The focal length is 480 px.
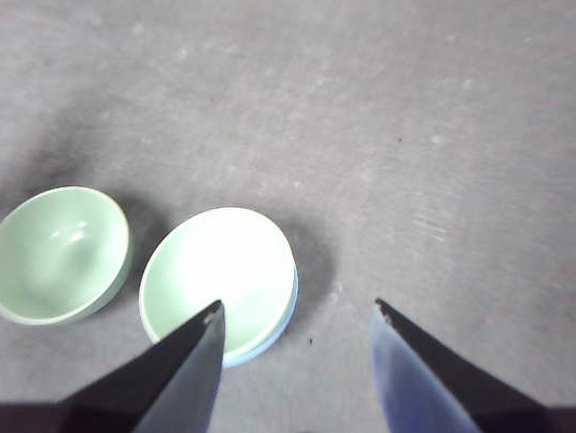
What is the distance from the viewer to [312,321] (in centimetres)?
44.7

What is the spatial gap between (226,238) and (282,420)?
170 mm

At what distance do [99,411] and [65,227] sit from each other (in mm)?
483

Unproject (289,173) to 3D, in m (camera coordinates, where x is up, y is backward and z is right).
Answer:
(0.046, -0.521, 0.001)

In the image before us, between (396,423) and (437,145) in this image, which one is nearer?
(396,423)

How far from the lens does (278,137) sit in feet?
1.783

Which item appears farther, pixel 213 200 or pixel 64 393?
pixel 213 200

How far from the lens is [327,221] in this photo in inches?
19.32

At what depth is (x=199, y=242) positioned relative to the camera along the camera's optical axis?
0.460 meters

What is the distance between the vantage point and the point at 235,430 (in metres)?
0.414

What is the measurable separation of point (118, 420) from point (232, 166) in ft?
1.552

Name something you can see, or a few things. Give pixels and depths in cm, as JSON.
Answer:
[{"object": "lone bowl", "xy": [55, 253], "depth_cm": 50.0}]

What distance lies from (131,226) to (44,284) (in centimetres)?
10.0

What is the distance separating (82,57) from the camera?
0.629m

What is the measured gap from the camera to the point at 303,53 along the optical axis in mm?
595

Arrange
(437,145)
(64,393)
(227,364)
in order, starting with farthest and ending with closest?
(437,145), (64,393), (227,364)

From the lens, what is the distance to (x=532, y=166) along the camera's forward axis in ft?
1.616

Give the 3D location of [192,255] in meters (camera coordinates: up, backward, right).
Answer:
(-0.037, -0.462, -0.091)
